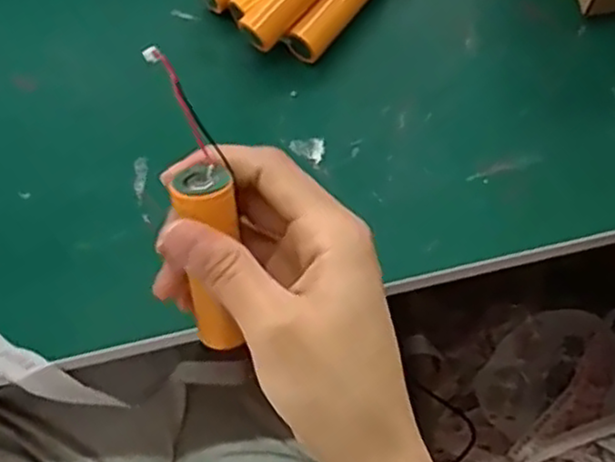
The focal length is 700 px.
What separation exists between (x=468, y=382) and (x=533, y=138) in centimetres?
52.3

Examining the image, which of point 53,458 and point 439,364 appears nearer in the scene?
point 53,458

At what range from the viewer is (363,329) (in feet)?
0.739

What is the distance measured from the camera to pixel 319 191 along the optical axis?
0.241 meters

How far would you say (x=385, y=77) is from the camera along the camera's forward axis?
380 millimetres

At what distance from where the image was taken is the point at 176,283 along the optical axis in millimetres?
266

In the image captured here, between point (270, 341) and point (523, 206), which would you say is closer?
point (270, 341)

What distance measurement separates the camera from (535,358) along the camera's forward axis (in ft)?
2.606

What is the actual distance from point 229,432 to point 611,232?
31.5 cm

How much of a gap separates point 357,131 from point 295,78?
4.8 centimetres

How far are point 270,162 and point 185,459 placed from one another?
0.346 meters

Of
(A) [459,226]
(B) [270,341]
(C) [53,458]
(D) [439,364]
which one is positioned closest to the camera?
(B) [270,341]

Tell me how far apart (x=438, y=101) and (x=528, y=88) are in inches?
1.91

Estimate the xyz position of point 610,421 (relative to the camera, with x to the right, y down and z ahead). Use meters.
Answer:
(0.339, 0.213, 0.784)

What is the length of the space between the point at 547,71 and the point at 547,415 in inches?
20.12

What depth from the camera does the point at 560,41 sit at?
1.261 ft

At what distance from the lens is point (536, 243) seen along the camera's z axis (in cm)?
34.6

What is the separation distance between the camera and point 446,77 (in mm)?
380

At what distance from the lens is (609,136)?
0.365m

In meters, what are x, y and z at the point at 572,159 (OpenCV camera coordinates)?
(0.137, -0.037, 0.361)

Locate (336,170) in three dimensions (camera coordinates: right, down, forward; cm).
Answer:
(1.5, -3.1, 36.4)

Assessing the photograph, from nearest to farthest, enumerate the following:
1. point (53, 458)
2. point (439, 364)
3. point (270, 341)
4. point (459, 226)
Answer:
point (270, 341), point (459, 226), point (53, 458), point (439, 364)

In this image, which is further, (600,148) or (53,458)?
(53,458)
